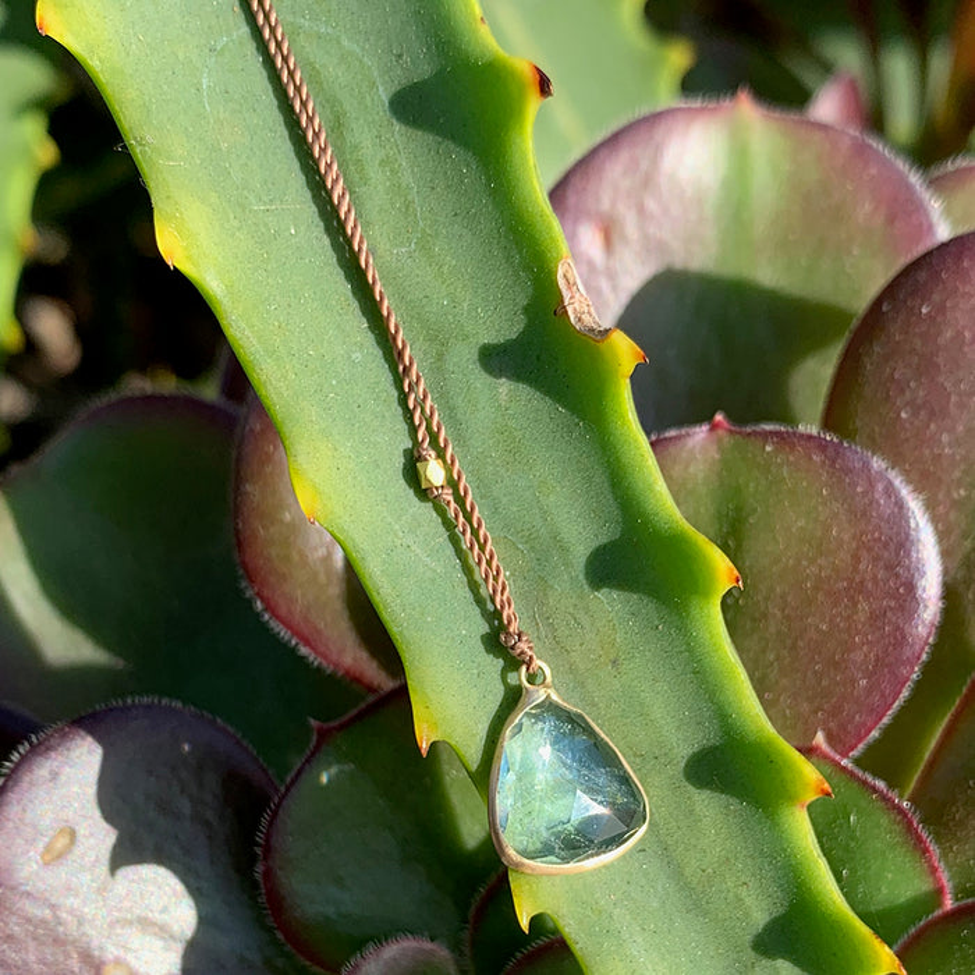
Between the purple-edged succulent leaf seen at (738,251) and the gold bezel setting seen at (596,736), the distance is 50 mm.
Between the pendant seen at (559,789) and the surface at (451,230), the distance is 42 mm.
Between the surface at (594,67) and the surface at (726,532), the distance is 75 mm.
